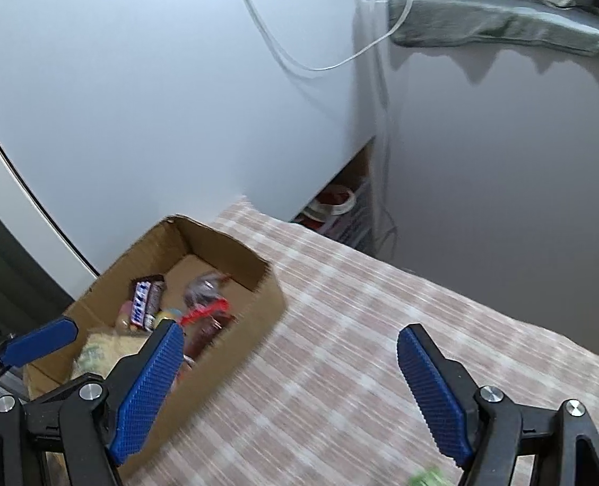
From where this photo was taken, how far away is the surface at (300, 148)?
approx. 53.6 cm
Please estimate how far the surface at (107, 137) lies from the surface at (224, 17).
approx. 20.4 cm
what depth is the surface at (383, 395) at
approx. 23.1 cm
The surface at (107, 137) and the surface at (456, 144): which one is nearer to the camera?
the surface at (107, 137)
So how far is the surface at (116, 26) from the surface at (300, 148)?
approx. 35.7 cm
